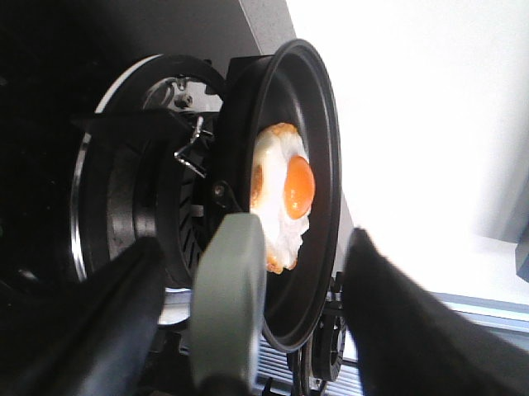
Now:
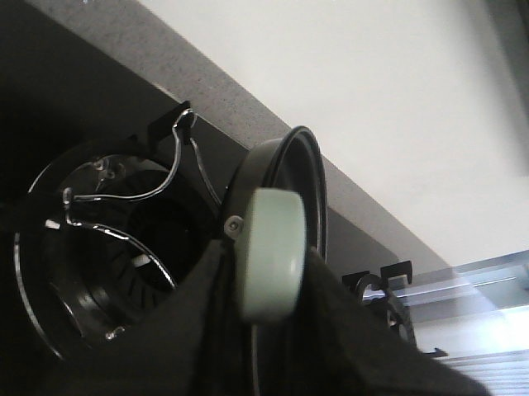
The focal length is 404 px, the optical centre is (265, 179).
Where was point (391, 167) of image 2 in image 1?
[384, 182]
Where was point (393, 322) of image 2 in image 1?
[337, 326]
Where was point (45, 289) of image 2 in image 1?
[103, 211]
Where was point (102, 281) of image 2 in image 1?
[163, 223]
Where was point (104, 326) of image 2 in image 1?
hidden
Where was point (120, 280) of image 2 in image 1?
[182, 228]
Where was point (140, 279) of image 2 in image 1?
[194, 231]
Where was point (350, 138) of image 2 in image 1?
[367, 142]
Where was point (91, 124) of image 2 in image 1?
[178, 30]
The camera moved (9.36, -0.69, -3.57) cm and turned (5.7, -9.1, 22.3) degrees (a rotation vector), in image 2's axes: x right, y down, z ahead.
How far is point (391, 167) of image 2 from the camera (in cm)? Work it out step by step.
In image 1: (384, 182)
Lens distortion: small
Without the rotation = (384, 182) rotated by (-5.7, 9.1, -22.3) degrees = (456, 162)
Disparity in x = 456 - 391 = 65 px
Pixels from centre = 456 - 265 = 191 px
Depth = (focal length * move right - pixels from centre * move ahead) / disparity = (404 * 9.36 - 191 * (-3.57)) / 65 = (3781.44 - (-681.87)) / 65 = 4463.31 / 65 = 68.7 cm
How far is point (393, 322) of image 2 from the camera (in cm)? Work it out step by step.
In image 1: (337, 326)
Lens distortion: small
Without the rotation = (337, 326) rotated by (-5.7, 9.1, -22.3) degrees = (473, 326)
Disparity in x = 473 - 393 = 80 px
Pixels from centre = 473 - 265 = 208 px
Depth = (focal length * move right - pixels from centre * move ahead) / disparity = (404 * 9.36 - 208 * (-3.57)) / 80 = (3781.44 - (-742.56)) / 80 = 4524 / 80 = 56.5 cm
